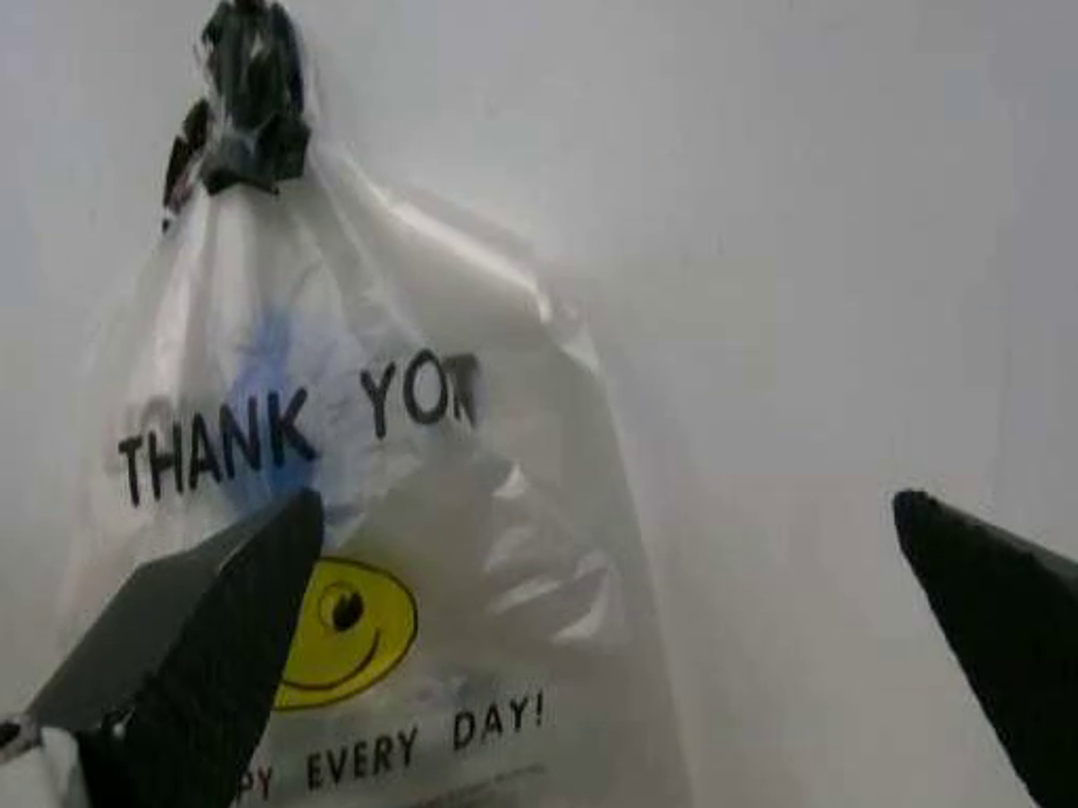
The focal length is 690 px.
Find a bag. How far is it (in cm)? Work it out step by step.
Location: (463, 781)
Opposite edges: (77, 536), (614, 435)
Apparent size = sqrt((614 - 77)^2 + (536 - 435)^2) = 546 px
Physical size: about 31.7 cm
Depth = focal length * physical size / apparent size = 690 * 31.7 / 546 = 40.1 cm
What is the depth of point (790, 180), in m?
0.36
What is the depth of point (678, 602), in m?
0.41
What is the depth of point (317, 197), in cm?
37.8
